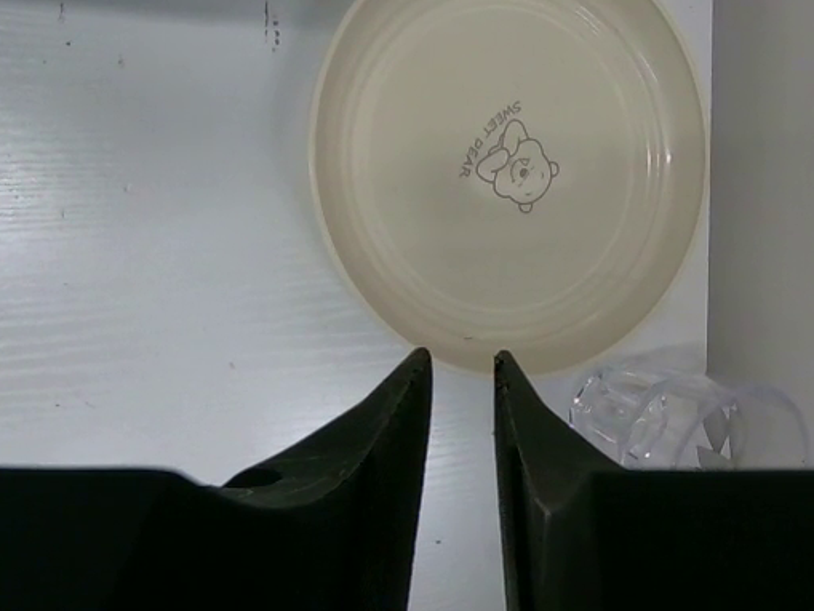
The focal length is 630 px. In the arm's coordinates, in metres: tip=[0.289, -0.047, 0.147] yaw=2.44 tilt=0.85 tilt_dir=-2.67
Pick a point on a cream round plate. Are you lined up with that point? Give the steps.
Cream round plate: pixel (509, 147)
Spot straight below the gripper: (357, 302)
Offset right in the picture ≈ 0.076 m
Offset up in the picture ≈ 0.067 m
Picture right, in the arm's axes = (cos(yaw), sin(yaw)) = (cos(2.44), sin(2.44)) = (-0.764, 0.645)
Picture up, in the arm's axes = (-sin(yaw), cos(yaw)) = (-0.645, -0.764)
Move = offset right × picture right + offset up × picture up = 0.076 × (-0.764, 0.645) + 0.067 × (-0.645, -0.764) = (-0.101, -0.002) m
Goal = tip + move = (0.289, -0.047) + (-0.101, -0.002) = (0.188, -0.049) m
Distance to move = √((-0.101)² + (-0.002)²) = 0.101 m
Lined up (within 0.02 m)? 0.101 ≥ 0.02, so no
